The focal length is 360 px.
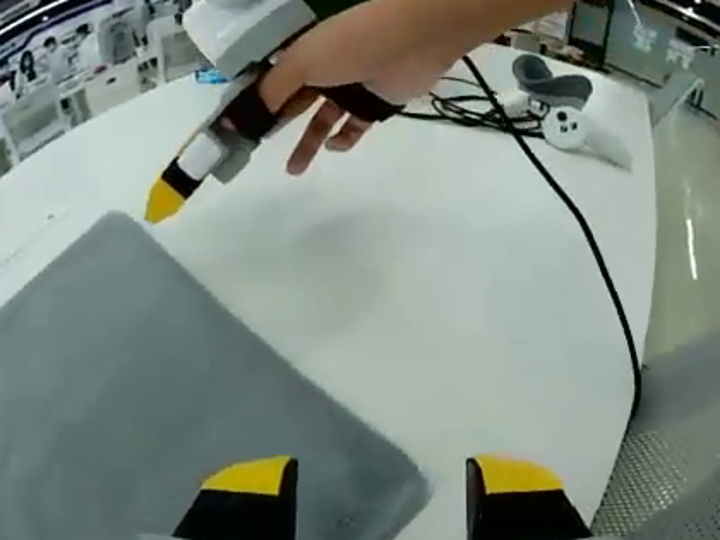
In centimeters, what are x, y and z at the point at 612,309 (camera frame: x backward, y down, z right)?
(-21.5, 2.6, 18.0)

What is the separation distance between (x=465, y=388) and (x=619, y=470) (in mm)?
101

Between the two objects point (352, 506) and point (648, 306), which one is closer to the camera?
point (352, 506)

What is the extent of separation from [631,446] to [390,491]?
13.6 centimetres

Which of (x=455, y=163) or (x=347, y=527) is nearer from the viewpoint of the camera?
(x=347, y=527)

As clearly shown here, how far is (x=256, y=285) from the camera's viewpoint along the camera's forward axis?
0.242m

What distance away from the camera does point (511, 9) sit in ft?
0.453

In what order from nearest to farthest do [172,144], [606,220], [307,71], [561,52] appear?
[307,71] < [606,220] < [172,144] < [561,52]

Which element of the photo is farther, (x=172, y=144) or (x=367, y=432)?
(x=172, y=144)

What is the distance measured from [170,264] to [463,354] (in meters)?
0.226

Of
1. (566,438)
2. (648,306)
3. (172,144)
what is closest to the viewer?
(566,438)

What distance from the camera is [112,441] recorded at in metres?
0.155

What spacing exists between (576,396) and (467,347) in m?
0.072

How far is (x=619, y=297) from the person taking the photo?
0.223m

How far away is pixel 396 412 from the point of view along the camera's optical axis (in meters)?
0.172

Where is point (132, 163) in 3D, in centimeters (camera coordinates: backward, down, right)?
(-43.2, -15.5, -32.7)

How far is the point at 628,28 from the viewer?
3.886 meters

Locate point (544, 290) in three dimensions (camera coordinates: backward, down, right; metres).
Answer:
(-0.231, 0.013, 0.128)

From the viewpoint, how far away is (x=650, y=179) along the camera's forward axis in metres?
0.380

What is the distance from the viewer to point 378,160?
1.233 ft

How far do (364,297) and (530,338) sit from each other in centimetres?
10.7

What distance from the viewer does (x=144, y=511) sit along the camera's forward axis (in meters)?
0.128

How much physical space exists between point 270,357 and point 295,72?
0.530ft
